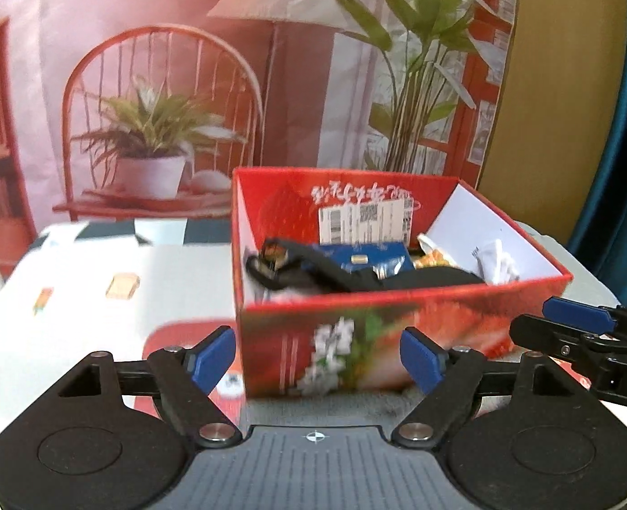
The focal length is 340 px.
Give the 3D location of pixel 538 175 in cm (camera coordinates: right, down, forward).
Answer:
(52.0, -18.2, 64.3)

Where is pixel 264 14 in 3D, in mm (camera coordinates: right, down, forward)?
(-83, -401, 457)

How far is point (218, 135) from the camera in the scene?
0.570 m

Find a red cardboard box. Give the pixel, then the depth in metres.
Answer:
(367, 345), 0.228 metres

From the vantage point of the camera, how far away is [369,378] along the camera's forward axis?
25.4 cm

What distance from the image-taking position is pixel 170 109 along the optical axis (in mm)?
522

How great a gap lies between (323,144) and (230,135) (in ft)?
0.576

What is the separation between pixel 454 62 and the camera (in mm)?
551

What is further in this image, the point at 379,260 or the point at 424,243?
the point at 424,243

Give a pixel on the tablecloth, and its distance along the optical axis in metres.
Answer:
[96, 308], 0.327 metres

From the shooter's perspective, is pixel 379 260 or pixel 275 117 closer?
pixel 379 260

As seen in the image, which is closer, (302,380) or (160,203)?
(302,380)

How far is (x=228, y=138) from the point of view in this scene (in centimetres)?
57.7

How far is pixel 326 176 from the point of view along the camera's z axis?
0.388m

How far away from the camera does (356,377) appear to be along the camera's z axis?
24.9cm

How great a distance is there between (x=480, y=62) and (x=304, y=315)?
659 millimetres

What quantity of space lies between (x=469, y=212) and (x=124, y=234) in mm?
494

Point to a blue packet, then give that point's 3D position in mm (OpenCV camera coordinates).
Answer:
(362, 257), at (51, 2, 349)

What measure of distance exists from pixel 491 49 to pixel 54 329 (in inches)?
34.22

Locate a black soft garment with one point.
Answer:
[345, 276]

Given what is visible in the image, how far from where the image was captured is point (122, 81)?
46.9cm
